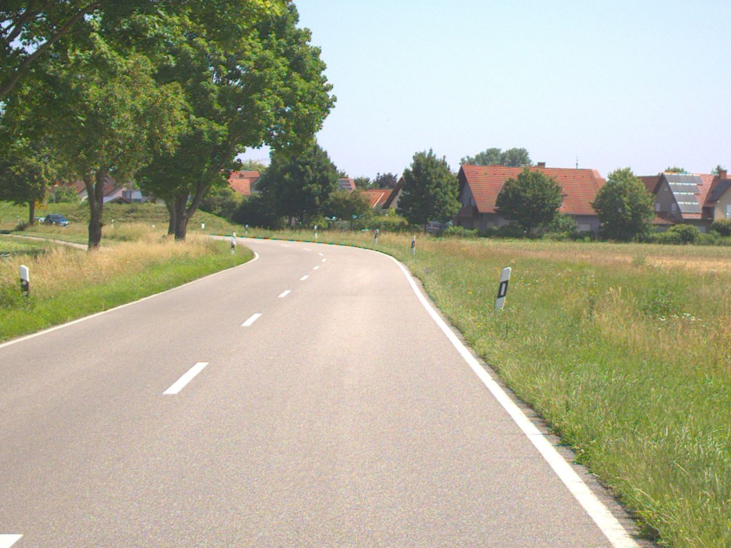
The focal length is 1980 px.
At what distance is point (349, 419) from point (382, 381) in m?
3.78

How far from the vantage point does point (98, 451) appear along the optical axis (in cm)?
1329

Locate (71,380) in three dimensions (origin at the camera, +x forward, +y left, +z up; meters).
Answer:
(19.31, 2.85, -1.02)

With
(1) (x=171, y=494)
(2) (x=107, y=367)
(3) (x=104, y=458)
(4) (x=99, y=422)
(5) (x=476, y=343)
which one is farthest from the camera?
(5) (x=476, y=343)

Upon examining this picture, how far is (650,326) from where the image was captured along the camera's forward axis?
26546 millimetres

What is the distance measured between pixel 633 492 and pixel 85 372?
33.2ft

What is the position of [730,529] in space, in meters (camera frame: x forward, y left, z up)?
(8.76, -1.61, -1.12)

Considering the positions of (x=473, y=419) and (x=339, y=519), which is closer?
(x=339, y=519)

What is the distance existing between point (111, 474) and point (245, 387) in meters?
6.32

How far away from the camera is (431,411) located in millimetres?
16157

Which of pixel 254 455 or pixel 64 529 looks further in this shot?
pixel 254 455

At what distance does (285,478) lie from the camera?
1197 centimetres

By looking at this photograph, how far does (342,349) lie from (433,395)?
21.5ft

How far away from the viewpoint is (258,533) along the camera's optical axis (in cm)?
985

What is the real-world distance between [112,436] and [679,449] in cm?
448

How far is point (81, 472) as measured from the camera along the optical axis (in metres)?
12.2

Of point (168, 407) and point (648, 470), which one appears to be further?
point (168, 407)

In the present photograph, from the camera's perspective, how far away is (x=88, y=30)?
122 feet

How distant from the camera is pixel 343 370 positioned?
20.4 meters

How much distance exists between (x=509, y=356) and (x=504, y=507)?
10948mm

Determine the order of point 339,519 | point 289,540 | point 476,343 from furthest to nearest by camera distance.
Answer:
1. point 476,343
2. point 339,519
3. point 289,540

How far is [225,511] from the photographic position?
10.7 meters

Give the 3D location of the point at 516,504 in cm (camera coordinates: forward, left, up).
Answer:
(1097, -84, -127)
